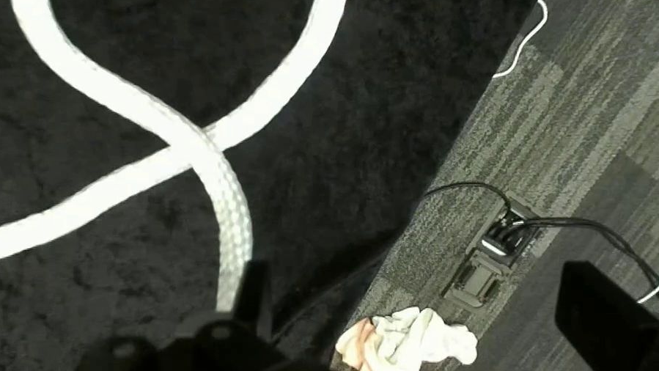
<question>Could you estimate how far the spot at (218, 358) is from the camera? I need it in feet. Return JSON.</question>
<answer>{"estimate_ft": 0.3}</answer>
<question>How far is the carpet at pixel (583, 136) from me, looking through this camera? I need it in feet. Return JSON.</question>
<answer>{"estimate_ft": 4.6}</answer>
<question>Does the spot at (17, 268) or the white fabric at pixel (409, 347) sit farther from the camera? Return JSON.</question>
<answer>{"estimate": "white fabric at pixel (409, 347)"}</answer>
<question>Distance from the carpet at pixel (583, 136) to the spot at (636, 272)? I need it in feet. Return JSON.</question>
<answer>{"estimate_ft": 1.6}</answer>
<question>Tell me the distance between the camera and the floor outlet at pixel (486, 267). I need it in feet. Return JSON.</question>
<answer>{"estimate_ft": 4.7}</answer>
